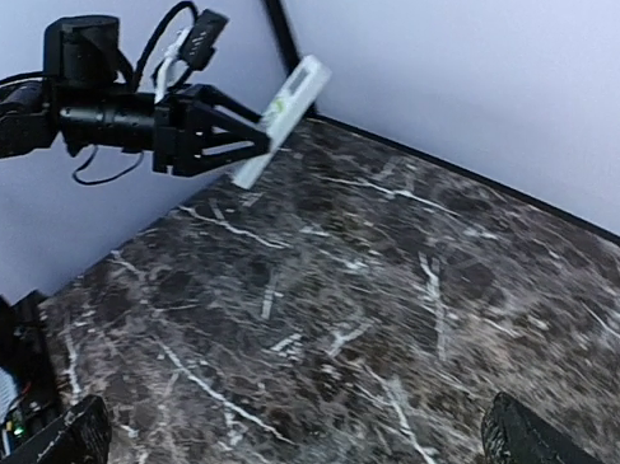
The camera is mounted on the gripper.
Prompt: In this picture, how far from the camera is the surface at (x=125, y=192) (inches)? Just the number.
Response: 31.8

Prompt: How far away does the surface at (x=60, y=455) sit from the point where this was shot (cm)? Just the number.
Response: 7.1

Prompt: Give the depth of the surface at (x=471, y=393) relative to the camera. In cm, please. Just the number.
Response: 42.5

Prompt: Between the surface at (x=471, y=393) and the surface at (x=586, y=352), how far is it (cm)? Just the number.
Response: 14.0

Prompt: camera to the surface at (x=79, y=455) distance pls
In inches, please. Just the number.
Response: 3.1

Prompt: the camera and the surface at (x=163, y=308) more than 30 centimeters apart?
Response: Yes.

